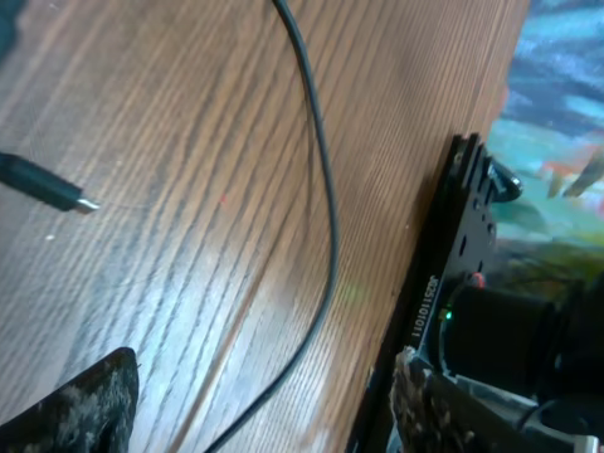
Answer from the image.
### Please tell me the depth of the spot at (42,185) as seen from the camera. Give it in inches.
5.1 inches

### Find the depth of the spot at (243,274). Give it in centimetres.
19.6 centimetres

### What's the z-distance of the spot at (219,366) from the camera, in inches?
7.5 inches

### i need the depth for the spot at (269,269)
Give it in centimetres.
20.8 centimetres

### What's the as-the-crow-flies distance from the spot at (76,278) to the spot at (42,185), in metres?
0.035 metres

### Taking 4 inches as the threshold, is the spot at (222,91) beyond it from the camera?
yes

